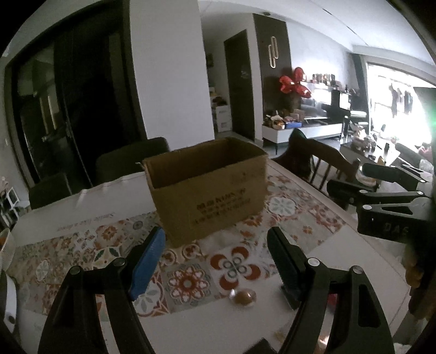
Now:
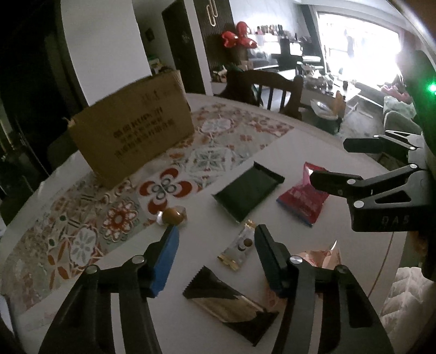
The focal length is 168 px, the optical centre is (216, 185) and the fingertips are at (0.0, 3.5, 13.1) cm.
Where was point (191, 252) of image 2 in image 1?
[255, 327]
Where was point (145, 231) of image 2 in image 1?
[215, 303]
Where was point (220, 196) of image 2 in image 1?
[285, 289]
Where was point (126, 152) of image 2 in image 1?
[202, 222]
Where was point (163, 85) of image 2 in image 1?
[252, 168]
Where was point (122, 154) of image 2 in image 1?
[198, 223]
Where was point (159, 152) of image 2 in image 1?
[229, 223]
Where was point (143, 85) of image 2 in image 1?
[235, 166]
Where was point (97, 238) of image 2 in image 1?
[162, 294]
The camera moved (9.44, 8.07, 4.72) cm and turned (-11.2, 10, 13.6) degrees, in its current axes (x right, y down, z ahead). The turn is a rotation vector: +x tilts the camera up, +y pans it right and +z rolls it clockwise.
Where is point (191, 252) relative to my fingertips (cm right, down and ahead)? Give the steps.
Same point in image 1: (255, 327)
Lens distortion: too large to triangulate
Estimated depth ≈ 17.7 cm
Right of the camera ≈ -2.7 cm
Down from the camera ≈ 7.6 cm
Offset = (right, down, depth) − fingertips = (-2.7, 7.6, 17.7) − (0.0, 3.5, 13.1) = (-2.7, 4.1, 4.6) cm
Is that point where the fingertips would close? no
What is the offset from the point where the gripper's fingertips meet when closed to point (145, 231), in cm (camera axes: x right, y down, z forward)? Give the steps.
Same point in image 1: (215, 303)
Lens distortion: too large to triangulate
Estimated depth ≈ 20.6 cm
Right of the camera ≈ -9.6 cm
Down from the camera ≈ 6.3 cm
Offset = (right, down, depth) − fingertips = (-9.6, 6.3, 20.6) − (0.0, 3.5, 13.1) = (-9.6, 2.8, 7.5) cm
Is that point where the fingertips would close? no
